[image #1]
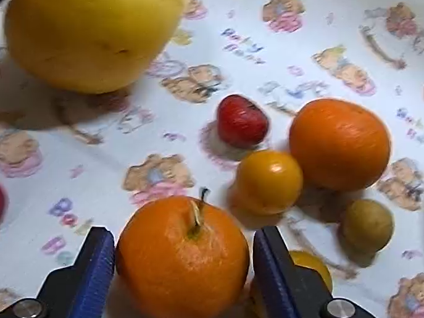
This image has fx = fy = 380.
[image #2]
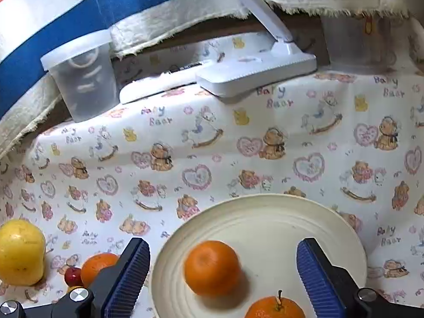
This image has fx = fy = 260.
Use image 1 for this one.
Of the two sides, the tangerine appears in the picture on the right.
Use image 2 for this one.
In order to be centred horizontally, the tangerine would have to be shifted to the right.
